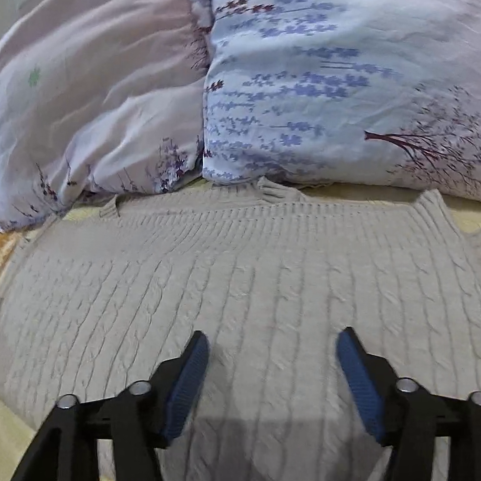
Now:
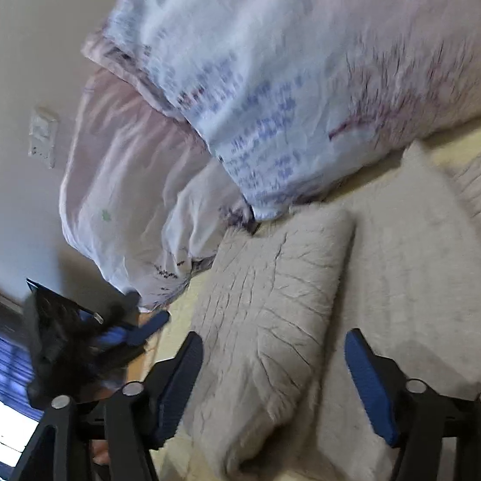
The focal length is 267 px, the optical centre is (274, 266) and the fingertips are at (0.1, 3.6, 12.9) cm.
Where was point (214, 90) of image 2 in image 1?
[285, 17]
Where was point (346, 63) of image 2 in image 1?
[434, 95]
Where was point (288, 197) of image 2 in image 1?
[267, 167]
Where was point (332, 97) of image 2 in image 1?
[401, 107]
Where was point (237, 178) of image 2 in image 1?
[223, 114]
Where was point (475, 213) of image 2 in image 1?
out of view
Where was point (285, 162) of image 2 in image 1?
[299, 129]
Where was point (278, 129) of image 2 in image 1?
[323, 94]
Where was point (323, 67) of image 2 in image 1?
[415, 82]
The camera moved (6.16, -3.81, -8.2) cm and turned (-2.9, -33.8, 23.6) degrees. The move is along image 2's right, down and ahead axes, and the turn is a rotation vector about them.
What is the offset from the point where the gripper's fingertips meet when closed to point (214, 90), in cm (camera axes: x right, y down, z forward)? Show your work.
In image 1: (285, 17)
Lens distortion: too large to triangulate
Estimated depth ≈ 20.6 cm
Right of the camera ≈ -5.6 cm
Down from the camera ≈ -16.5 cm
From the fingertips = (right, down, depth) - fingertips = (-5.6, -16.5, 20.6) - (0.1, 3.6, 12.9) = (-5.7, -20.1, 7.7) cm
Between the fingers? no
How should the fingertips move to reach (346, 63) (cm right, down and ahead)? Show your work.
In image 1: (434, 95)
Lens distortion: too large to triangulate
Estimated depth ≈ 14.1 cm
Right of the camera ≈ 5.0 cm
Down from the camera ≈ -14.1 cm
From the fingertips = (right, down, depth) - fingertips = (5.0, -14.1, 14.1) - (0.1, 3.6, 12.9) = (4.9, -17.7, 1.2) cm
Between the fingers? no
